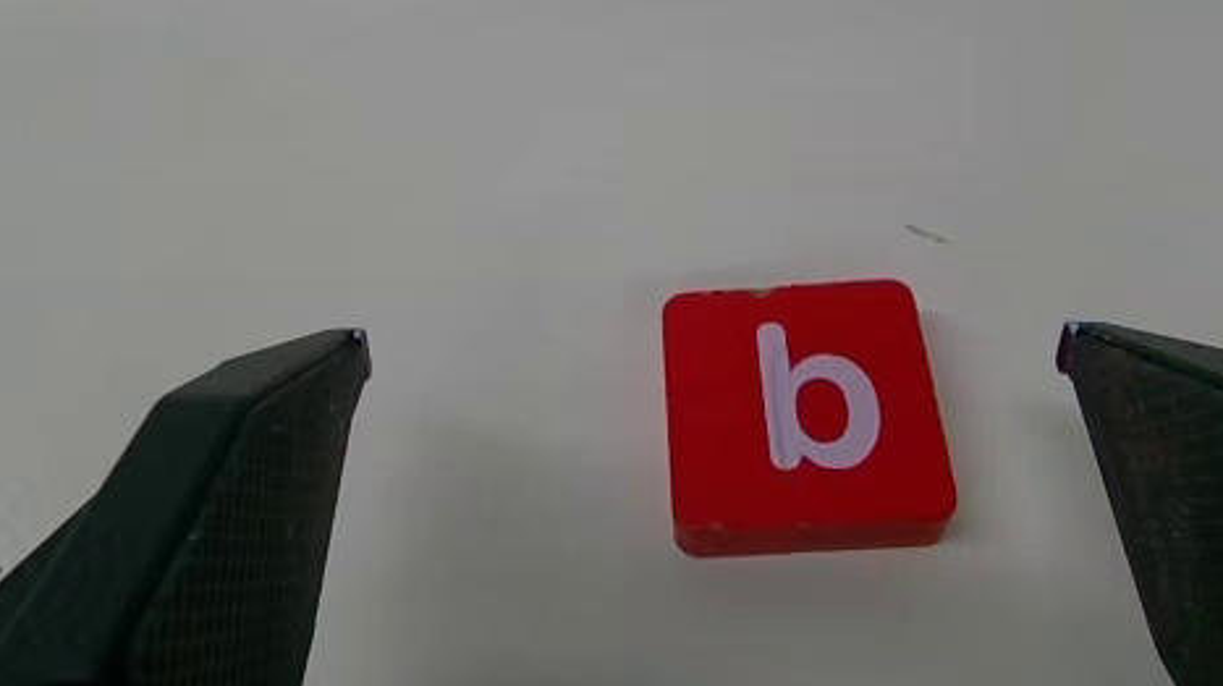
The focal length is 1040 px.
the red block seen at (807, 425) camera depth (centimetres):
12
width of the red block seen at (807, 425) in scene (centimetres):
3
